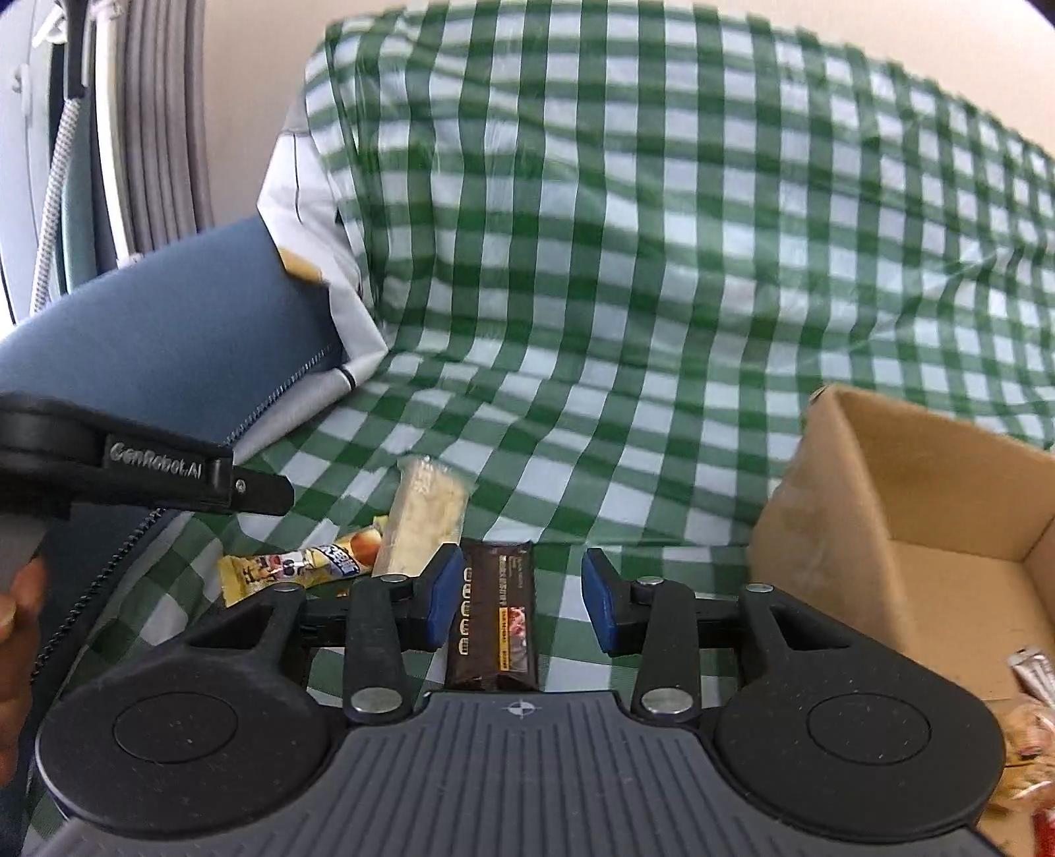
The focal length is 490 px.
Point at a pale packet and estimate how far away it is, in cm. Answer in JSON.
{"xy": [422, 515], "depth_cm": 28.2}
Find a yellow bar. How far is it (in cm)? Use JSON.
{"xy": [297, 567], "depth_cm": 24.6}
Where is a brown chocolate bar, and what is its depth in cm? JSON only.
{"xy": [492, 614], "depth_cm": 25.0}
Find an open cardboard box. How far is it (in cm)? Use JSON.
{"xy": [924, 502], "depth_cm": 24.8}
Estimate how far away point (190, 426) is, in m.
0.285
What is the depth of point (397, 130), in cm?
40.9
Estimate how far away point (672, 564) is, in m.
0.305
